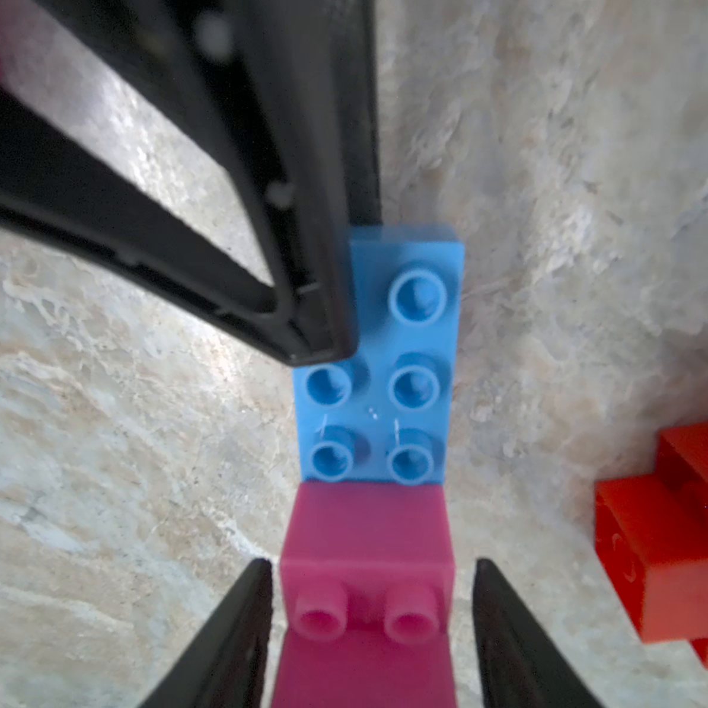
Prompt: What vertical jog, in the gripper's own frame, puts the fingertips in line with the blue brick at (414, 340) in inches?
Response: Up by 2.3 in.

